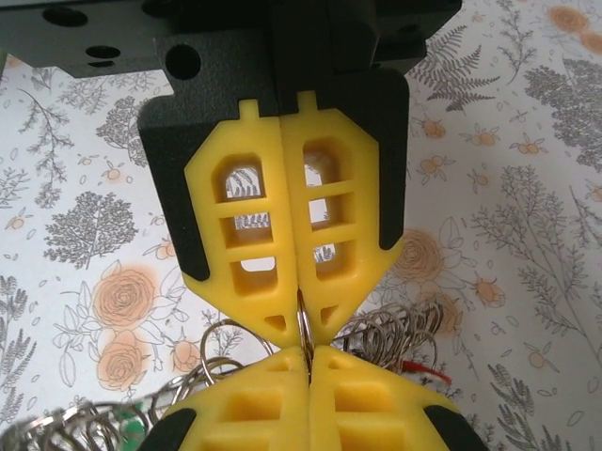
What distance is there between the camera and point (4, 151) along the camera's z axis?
0.285m

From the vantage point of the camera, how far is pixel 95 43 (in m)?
0.072

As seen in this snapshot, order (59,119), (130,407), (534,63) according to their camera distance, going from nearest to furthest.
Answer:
(130,407) → (59,119) → (534,63)

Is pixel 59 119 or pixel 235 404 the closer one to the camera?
pixel 235 404

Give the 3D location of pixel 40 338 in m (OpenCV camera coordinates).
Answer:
(-0.163, 0.070, 0.225)

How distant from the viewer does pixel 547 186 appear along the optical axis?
28.4 centimetres

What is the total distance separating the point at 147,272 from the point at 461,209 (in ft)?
0.749

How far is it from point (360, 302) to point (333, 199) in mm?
27

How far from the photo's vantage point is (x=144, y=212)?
0.265 meters

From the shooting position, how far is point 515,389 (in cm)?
21.9

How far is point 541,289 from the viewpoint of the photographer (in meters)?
0.247

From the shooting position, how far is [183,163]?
0.071 m

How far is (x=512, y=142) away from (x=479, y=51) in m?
0.110

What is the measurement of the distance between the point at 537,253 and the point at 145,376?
0.898 feet

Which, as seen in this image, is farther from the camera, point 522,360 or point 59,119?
point 59,119

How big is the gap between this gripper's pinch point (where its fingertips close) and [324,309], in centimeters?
1.5

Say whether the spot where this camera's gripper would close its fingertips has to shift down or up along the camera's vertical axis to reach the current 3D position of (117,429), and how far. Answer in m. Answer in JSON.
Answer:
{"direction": "down", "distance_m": 0.080}

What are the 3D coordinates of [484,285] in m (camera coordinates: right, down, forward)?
(0.123, 0.041, 0.248)

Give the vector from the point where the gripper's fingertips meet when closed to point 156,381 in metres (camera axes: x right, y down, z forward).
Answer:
(-0.088, 0.057, 0.122)

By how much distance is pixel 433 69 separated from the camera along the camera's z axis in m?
0.338

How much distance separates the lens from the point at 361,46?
6.8 centimetres

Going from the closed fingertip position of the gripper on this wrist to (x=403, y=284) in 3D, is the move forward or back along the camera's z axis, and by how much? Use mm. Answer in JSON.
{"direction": "forward", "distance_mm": 154}

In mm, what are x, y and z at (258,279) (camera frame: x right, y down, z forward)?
(-11, 13, 91)

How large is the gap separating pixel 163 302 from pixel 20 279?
98mm

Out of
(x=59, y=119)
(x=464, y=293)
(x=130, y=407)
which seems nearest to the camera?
(x=130, y=407)

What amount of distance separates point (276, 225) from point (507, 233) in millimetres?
242

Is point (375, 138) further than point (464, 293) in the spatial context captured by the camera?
No
